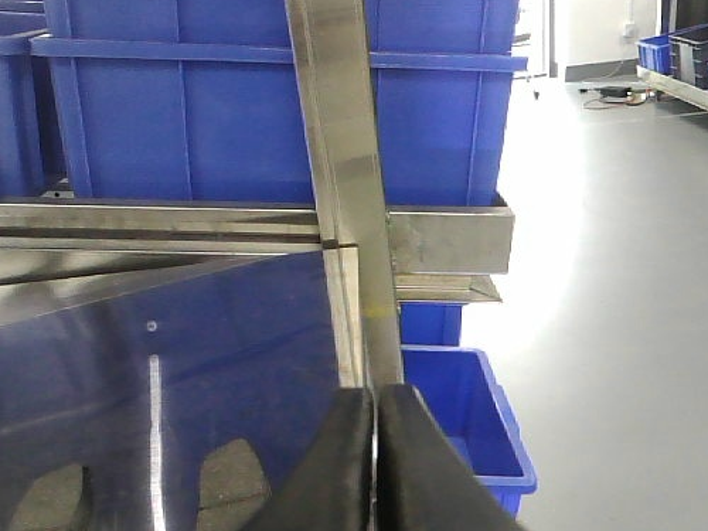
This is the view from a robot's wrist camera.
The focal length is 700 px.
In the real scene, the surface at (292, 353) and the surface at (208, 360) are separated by 0.058 m, point to point.
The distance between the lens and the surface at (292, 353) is 0.486 m.
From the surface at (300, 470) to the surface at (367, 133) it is 0.551 m.
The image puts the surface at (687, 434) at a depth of 1.795 m.
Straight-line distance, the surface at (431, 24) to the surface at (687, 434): 1.509 m.
